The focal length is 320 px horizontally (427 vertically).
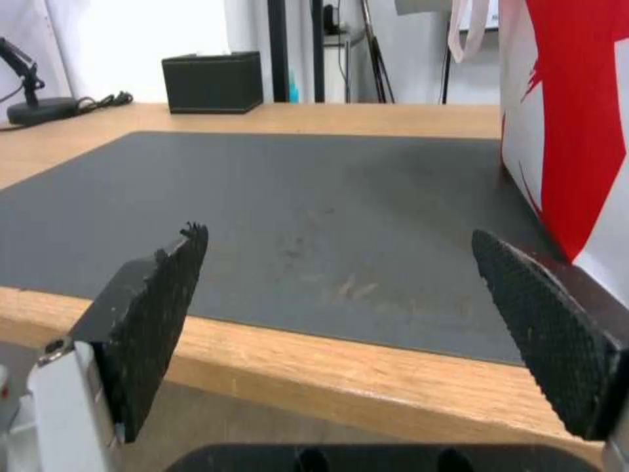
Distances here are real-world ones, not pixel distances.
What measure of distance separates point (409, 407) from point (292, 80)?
47.33 inches

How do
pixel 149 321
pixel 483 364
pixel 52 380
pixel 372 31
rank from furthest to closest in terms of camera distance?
pixel 372 31, pixel 483 364, pixel 149 321, pixel 52 380

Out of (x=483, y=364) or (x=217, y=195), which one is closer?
(x=483, y=364)

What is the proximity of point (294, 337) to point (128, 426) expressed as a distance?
0.508 ft

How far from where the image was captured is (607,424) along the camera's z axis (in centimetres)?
7.3

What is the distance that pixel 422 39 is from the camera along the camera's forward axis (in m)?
2.651

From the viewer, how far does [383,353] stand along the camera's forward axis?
211 millimetres

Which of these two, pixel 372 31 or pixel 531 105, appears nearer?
pixel 531 105

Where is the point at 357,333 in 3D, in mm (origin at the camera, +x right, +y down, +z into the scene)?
(29, 53, 223)

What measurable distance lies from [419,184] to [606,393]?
0.343 m

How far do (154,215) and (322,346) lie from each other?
0.254 meters

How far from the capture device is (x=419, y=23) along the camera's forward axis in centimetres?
261.5

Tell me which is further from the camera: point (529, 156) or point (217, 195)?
point (217, 195)

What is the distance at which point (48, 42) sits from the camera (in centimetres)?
89.2

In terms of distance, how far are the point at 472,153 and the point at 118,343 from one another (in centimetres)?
49.8

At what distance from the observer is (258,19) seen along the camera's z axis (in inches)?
38.12

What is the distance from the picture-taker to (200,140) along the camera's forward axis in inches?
23.22

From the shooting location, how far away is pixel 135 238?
0.330 meters

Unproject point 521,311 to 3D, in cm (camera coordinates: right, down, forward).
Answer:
(6.3, 1.8, 9.7)

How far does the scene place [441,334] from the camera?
0.219 m

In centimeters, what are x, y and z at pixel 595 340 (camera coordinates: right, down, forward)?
(6.3, 1.8, 7.1)

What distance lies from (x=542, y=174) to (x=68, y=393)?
299 mm

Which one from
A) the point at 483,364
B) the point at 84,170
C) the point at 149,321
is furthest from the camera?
the point at 84,170
